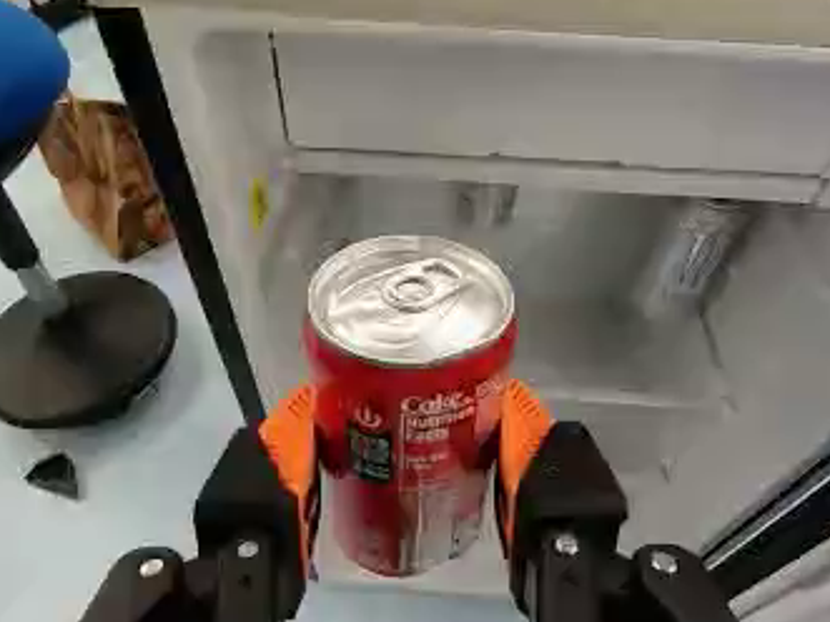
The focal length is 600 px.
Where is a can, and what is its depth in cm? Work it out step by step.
Location: (409, 314)
Endpoints: (317, 406), (500, 406)
Size in the image = 500 − 317 = 183 px
Real size ≈ 4.7 cm
Distance from the camera = focal length × real size ÷ size in the image = 600 × 4.7 ÷ 183 = 15.4 cm
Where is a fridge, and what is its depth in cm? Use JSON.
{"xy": [537, 21], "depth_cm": 21.9}
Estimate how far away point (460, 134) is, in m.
0.356
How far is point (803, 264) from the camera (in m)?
0.450
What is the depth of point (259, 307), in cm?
38.3
